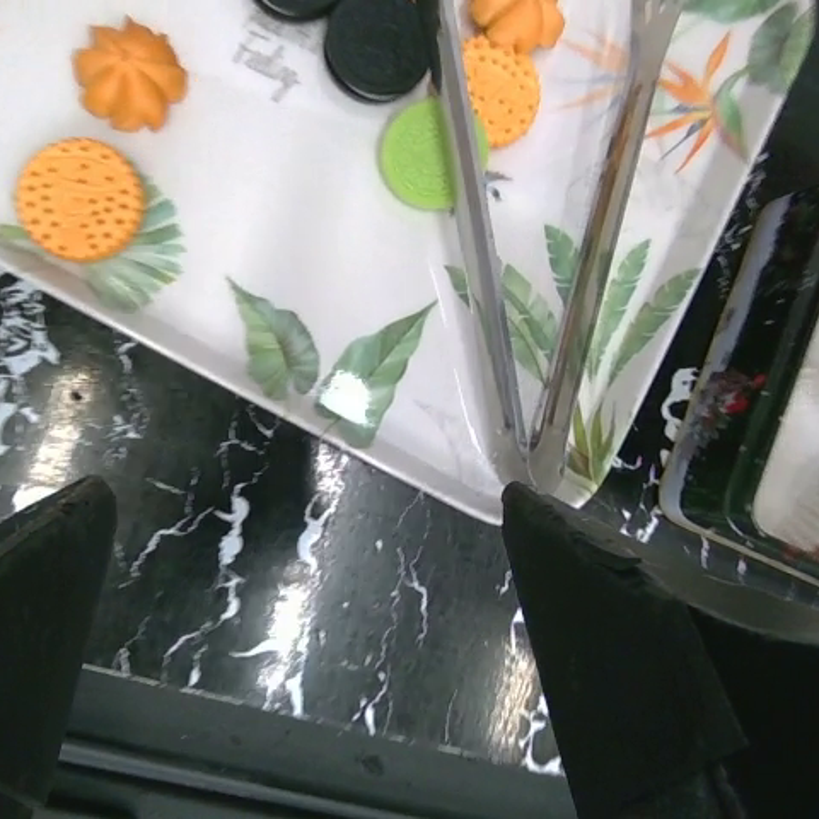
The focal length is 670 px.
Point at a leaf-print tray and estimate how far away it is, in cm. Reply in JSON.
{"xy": [277, 272], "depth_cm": 27.8}
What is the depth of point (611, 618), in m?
0.098
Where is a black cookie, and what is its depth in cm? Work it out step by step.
Position in the image: (376, 46)
Edge pixels: (325, 51), (427, 51)
Apparent size = 427 - 325 = 102 px
Actual size ≈ 4.4 cm
Distance = focal length × actual size / apparent size = 670 × 4.4 / 102 = 28.9 cm
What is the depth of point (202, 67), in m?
0.271
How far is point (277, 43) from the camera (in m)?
0.276
